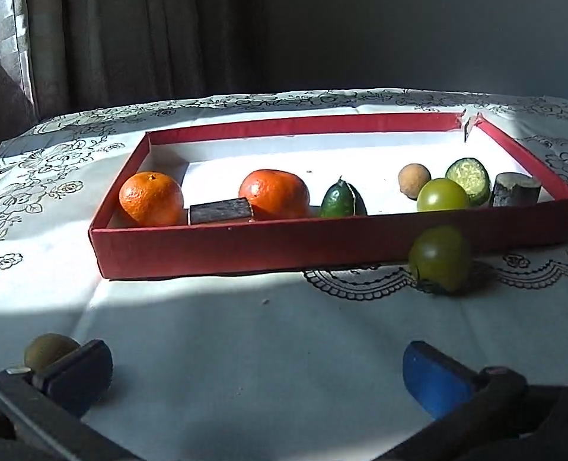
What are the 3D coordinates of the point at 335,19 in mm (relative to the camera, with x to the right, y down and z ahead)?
(163, -638, 1224)

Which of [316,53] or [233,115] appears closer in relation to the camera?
[233,115]

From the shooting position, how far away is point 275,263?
0.24 meters

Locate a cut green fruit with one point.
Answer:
(468, 173)

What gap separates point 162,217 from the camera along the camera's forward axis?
0.27 m

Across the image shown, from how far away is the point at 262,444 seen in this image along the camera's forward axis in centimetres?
14.9

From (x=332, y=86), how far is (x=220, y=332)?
4.046ft

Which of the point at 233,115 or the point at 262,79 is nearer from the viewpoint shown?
the point at 233,115

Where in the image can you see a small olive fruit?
[48, 351]

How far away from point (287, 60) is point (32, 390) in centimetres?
136.2

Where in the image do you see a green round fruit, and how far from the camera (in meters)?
(443, 197), 0.266 meters

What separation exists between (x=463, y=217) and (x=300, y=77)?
3.912ft

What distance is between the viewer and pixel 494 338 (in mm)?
192

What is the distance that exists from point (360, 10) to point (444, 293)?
1.20 m

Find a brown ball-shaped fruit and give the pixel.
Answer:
(414, 180)

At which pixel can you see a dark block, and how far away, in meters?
(220, 211), 0.240 meters

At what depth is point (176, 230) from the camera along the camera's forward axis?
22.7 cm

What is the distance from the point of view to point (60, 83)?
66.4 cm

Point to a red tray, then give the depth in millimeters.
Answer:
(271, 247), 238 millimeters

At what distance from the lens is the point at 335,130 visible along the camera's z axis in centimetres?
40.0

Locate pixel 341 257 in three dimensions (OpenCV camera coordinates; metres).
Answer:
(0.032, 0.015, 0.246)

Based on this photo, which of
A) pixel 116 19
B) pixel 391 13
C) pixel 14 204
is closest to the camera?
pixel 14 204

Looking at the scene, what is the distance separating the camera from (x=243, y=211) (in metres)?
0.24
